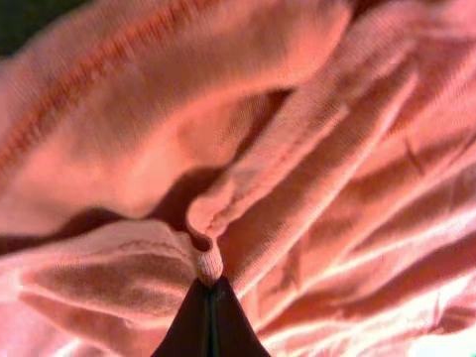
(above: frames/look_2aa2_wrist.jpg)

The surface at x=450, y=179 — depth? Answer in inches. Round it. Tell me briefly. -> 6 inches.
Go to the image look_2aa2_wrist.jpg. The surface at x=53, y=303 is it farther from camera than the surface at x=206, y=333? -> yes
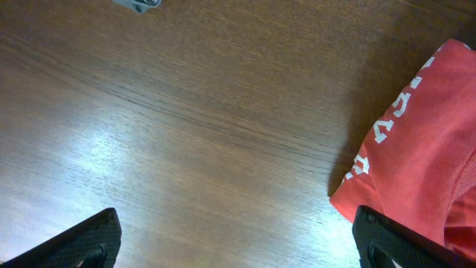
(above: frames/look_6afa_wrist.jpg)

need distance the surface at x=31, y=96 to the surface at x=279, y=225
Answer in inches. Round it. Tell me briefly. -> roughly 13 inches
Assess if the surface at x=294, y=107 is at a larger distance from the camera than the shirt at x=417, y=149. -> yes
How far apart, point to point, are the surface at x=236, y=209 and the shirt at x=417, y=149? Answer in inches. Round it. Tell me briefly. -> Approximately 8 inches.
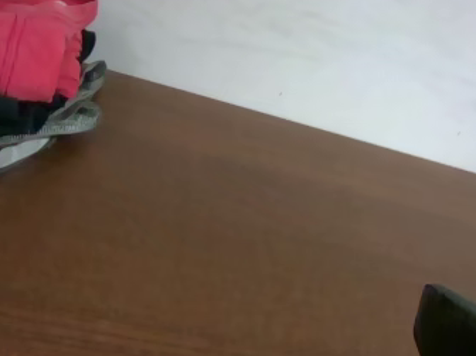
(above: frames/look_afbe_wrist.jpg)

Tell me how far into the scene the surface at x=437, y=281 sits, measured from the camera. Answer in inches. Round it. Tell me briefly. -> Somewhere near 18 inches.
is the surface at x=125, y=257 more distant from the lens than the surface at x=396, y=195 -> no
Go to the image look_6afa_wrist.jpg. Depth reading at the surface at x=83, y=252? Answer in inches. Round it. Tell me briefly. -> Approximately 3 inches.
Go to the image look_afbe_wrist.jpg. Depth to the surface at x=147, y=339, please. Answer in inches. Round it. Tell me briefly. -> Somewhere near 11 inches.
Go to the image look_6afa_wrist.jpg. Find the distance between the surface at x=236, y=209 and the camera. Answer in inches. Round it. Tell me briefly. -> Its depth is about 12 inches.
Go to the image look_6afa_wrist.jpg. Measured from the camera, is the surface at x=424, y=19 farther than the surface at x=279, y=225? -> no
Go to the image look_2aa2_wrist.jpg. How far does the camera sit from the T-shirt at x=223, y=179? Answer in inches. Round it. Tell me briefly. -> Somewhere near 4 inches.
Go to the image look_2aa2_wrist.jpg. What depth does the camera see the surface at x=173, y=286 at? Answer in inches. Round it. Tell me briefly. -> The surface at x=173, y=286 sits about 5 inches away.
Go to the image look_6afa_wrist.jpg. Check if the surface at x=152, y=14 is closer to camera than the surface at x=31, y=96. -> yes
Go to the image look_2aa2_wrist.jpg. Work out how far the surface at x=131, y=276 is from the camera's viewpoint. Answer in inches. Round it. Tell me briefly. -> Looks like 4 inches.
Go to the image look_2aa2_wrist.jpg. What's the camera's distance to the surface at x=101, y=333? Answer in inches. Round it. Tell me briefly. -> 5 inches from the camera.
